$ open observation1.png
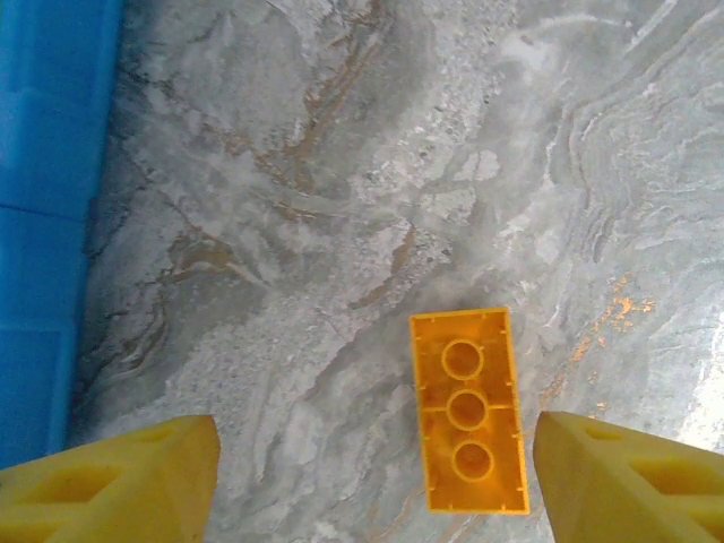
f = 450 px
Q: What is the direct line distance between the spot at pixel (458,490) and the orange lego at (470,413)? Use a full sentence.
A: The 3D distance between the spot at pixel (458,490) and the orange lego at (470,413) comes to 2.4 centimeters.
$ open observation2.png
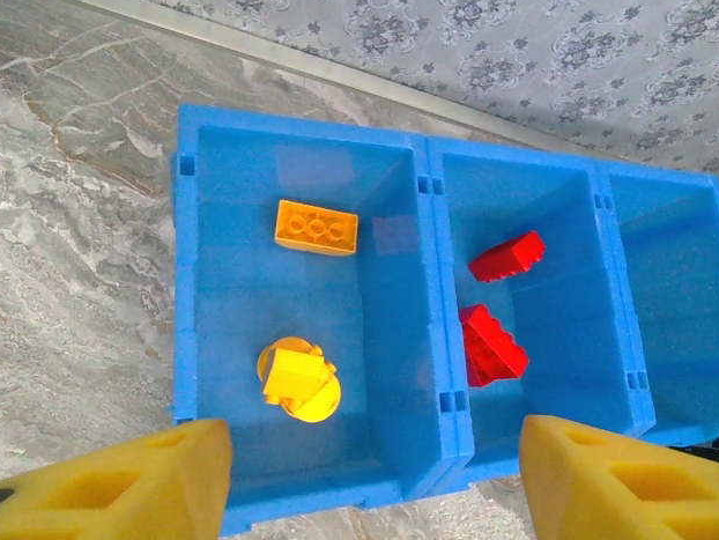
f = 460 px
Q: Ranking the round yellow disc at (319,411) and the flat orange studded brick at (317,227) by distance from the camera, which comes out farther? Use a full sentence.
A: When the round yellow disc at (319,411) and the flat orange studded brick at (317,227) are compared by camera distance, the farther is the flat orange studded brick.
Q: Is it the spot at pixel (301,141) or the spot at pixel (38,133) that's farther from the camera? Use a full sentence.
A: Of the spot at pixel (301,141) and the spot at pixel (38,133), the one with the larger depth is the spot at pixel (38,133).
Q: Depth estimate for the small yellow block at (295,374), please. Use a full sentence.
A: From the viewpoint of this photo, the small yellow block at (295,374) is 28.4 centimeters away.
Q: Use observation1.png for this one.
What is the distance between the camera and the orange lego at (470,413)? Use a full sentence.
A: Looking through the camera, the orange lego at (470,413) is about 14.4 centimeters away.
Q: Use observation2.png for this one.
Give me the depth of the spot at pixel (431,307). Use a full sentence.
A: The camera is separated from the spot at pixel (431,307) by 27.5 centimeters.
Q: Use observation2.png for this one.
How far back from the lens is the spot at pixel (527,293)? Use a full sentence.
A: Measured from the camera, the spot at pixel (527,293) is 41.0 centimeters away.
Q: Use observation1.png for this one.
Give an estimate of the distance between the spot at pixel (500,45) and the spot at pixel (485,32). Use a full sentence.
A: The distance from the spot at pixel (500,45) to the spot at pixel (485,32) is 0.8 centimeters.
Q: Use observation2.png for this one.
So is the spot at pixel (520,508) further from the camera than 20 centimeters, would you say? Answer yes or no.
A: yes
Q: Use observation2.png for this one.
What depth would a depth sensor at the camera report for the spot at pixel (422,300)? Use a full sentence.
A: The spot at pixel (422,300) lies at roughly 28.3 centimeters from the camera.
